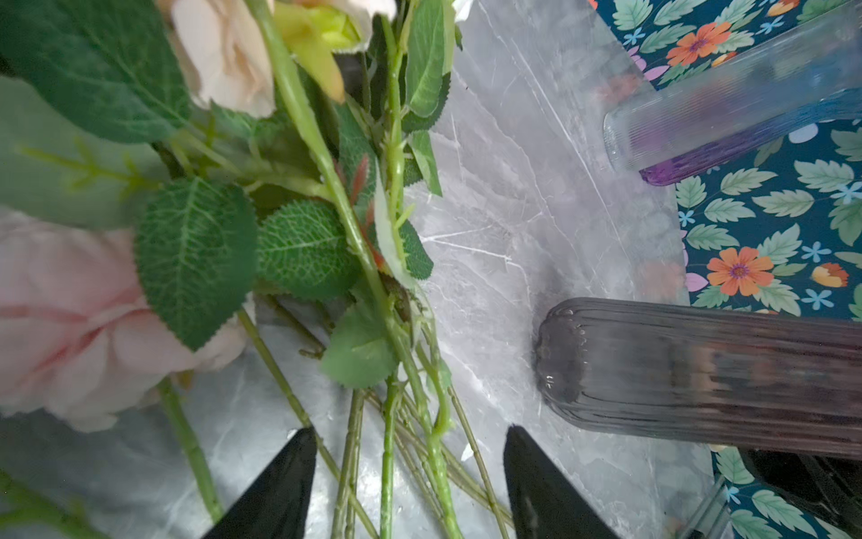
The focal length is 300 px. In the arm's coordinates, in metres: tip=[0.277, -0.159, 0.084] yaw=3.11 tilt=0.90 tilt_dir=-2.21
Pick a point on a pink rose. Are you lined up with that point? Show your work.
Pink rose: at (88, 346)
Where the gripper would land if it went straight down: (325, 411)
Gap right in the image ≈ -0.079 m
Gap up in the image ≈ 0.029 m
Image right, in the arm's axes = (cos(yaw), sin(yaw)) = (cos(3.11), sin(3.11)) = (-1.000, 0.032)
Image up, in the arm's axes = (-sin(yaw), cos(yaw)) = (-0.032, -1.000)
Move = gap right × image right + gap up × image up = -0.079 × (-1.000, 0.032) + 0.029 × (-0.032, -1.000) = (0.078, -0.032) m
New position = tip + move = (0.277, -0.159) + (0.078, -0.032) = (0.355, -0.191) m
Length of the move = √(0.078² + (-0.032)²) = 0.084 m
Lined up (within 0.02 m)? 0.084 ≥ 0.02, so no
